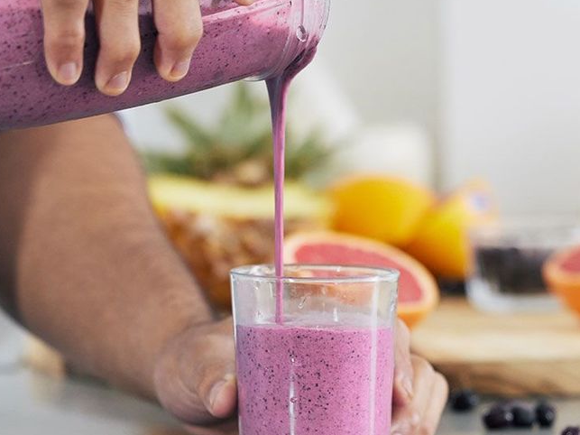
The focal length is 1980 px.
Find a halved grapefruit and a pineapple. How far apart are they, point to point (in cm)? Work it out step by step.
Halved grapefruit: pixel (369, 255), depth ~ 127.2 cm
Pineapple: pixel (233, 189), depth ~ 143.5 cm
Difference in the image plane ~ 10.2 cm
Depth difference = 143.5 - 127.2 = 16.3 cm
Straight-line distance = sqrt(difference in the image plane**2 + depth difference**2) = sqrt(10.2**2 + 16.3**2) = 19.2 cm
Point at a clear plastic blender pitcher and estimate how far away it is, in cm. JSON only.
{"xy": [5, 19], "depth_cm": 80.9}
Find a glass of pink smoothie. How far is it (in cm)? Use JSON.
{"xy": [314, 368], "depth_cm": 90.9}
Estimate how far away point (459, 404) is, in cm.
110.6
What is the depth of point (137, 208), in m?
1.122
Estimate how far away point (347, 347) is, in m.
0.911
